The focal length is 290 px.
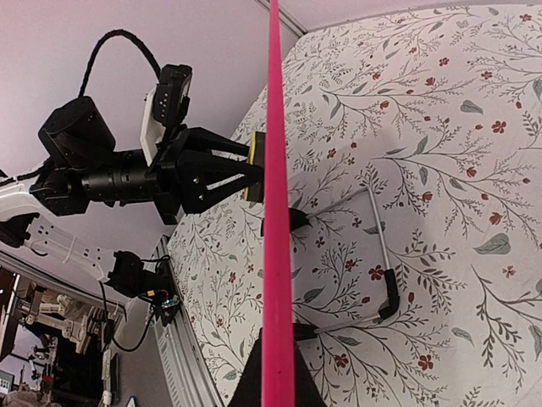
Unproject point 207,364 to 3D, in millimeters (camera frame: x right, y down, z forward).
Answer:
(-102, 256, 401)

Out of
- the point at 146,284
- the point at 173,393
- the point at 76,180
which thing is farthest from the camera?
the point at 146,284

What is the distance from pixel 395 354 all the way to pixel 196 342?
351 millimetres

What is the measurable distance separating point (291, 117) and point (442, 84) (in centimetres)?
30.1

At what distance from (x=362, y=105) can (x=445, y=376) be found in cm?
36.6

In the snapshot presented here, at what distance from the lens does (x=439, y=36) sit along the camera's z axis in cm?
33.4

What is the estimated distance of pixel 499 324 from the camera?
16.3 centimetres

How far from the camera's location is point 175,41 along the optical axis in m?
0.638

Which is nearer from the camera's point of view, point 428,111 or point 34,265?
point 428,111

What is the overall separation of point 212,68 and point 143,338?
2.328ft

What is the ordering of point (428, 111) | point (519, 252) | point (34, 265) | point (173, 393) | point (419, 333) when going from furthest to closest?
point (34, 265), point (173, 393), point (428, 111), point (419, 333), point (519, 252)

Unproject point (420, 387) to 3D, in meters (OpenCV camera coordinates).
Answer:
(0.124, 0.156, 0.186)

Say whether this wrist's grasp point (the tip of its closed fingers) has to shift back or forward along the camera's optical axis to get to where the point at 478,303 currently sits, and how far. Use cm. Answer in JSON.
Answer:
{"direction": "forward", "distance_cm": 9.1}

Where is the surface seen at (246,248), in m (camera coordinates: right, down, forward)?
(-0.043, 0.074, 0.466)

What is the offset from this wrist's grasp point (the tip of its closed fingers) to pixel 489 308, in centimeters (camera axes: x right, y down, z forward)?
(17.3, 3.2, 8.2)

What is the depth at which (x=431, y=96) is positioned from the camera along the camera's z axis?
0.310 m

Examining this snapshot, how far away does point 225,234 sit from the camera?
534mm

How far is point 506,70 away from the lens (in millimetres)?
232

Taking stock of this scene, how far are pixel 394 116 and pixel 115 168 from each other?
343 mm

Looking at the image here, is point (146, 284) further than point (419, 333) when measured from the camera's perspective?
Yes

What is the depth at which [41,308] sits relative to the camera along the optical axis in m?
1.019

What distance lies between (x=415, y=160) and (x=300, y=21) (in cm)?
63.6

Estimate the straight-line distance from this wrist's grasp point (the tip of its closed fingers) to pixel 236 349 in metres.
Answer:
0.324

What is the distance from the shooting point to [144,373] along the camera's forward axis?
0.546 meters

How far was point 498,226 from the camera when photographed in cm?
19.6

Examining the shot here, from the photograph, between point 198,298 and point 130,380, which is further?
point 130,380

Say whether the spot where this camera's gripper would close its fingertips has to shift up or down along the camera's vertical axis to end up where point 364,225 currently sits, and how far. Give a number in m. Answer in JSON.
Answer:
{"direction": "up", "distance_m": 0.026}
